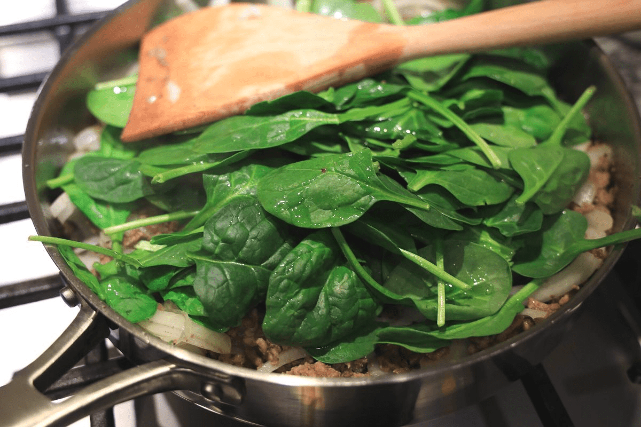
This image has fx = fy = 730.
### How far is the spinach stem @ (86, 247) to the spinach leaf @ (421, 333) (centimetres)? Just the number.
13.8

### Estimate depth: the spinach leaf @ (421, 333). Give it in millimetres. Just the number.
278

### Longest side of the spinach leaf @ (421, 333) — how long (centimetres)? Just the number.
9.3

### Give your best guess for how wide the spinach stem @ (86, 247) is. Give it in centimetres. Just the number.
0.3

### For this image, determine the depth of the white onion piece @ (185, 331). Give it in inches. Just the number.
11.4

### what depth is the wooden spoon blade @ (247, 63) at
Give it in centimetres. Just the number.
35.5

